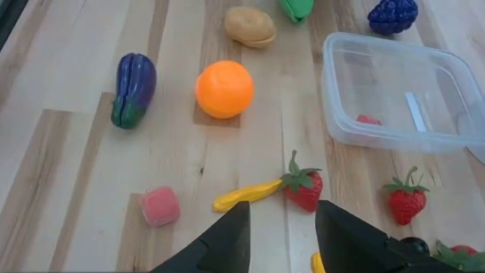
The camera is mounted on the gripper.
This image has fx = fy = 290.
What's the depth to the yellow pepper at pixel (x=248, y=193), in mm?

247 millimeters, roughly.

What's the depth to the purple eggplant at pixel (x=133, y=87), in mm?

250 millimeters, roughly.

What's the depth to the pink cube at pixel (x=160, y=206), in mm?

215 millimeters, roughly.

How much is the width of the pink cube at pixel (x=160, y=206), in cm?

About 2.7 centimeters across.

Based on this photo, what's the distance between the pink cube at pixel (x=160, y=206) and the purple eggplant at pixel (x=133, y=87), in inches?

roughly 4.3 inches

